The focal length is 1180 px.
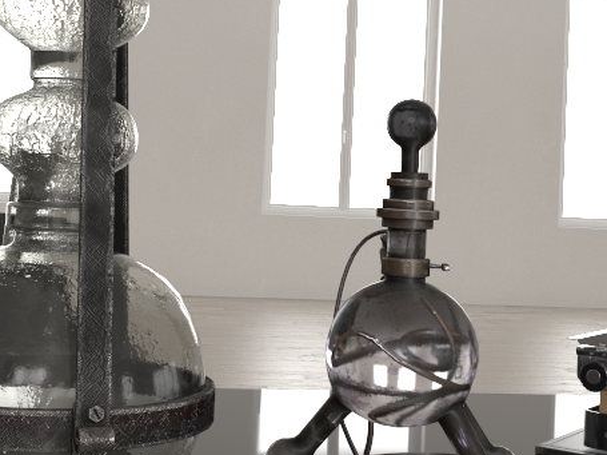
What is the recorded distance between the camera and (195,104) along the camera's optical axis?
1155 centimetres

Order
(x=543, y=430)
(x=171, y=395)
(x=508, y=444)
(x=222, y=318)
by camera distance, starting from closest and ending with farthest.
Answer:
(x=171, y=395)
(x=508, y=444)
(x=543, y=430)
(x=222, y=318)

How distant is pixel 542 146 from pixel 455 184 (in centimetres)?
102

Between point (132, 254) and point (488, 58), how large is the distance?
415cm

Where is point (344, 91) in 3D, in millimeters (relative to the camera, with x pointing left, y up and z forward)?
(-422, 1393, 12006)

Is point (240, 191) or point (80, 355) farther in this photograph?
point (240, 191)

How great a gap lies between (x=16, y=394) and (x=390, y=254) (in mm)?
335

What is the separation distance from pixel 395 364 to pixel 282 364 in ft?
21.8

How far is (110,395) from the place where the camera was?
692 mm

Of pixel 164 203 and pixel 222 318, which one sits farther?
pixel 164 203

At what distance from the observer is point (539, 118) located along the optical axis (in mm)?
12284

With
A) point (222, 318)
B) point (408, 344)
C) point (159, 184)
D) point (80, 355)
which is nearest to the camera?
point (80, 355)

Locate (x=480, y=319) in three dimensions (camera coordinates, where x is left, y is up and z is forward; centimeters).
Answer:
(-159, -82, 1076)

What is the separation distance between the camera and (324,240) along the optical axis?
39.0 ft

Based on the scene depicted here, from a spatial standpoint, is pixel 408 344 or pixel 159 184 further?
pixel 159 184

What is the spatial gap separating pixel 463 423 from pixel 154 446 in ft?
0.87

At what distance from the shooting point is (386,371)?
0.87 meters

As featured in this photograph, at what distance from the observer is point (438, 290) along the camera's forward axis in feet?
3.01

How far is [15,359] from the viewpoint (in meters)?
0.70

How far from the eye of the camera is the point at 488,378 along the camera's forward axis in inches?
290

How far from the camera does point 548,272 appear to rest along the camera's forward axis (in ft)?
40.6

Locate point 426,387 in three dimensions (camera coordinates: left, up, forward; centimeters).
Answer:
(-9, -12, 88)

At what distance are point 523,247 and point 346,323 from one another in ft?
38.1
